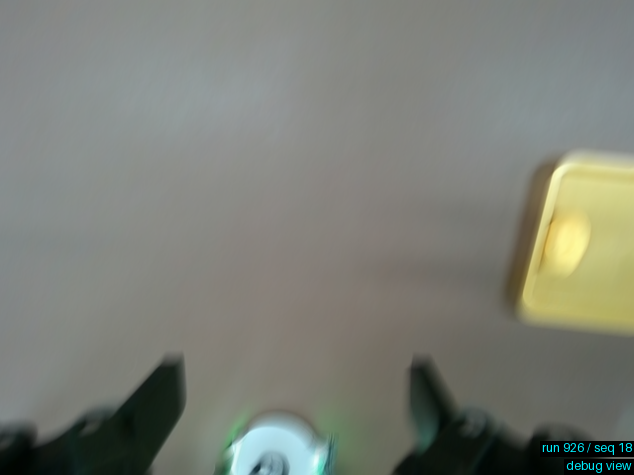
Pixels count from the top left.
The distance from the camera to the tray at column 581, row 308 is 617mm.
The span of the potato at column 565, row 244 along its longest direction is 92mm.
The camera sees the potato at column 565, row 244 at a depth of 585mm.
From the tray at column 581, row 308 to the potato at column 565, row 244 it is 118mm.
